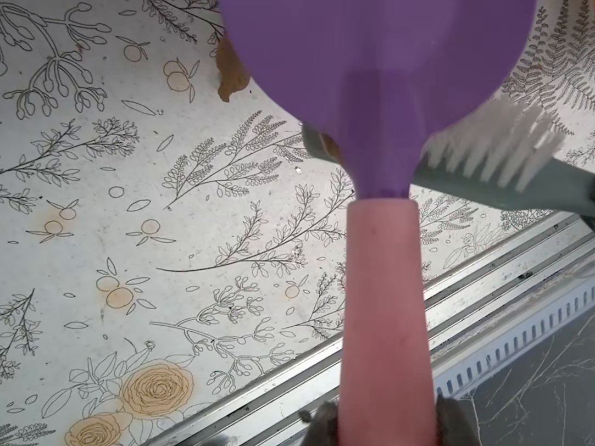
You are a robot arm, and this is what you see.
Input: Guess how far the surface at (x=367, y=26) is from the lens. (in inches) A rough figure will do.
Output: 3
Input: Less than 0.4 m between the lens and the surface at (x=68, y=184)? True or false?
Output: true
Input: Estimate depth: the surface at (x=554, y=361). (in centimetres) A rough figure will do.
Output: 35
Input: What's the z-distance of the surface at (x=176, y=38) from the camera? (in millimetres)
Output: 191
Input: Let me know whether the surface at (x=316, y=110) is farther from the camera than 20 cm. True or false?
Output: false
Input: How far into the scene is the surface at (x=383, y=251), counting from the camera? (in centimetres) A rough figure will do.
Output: 8
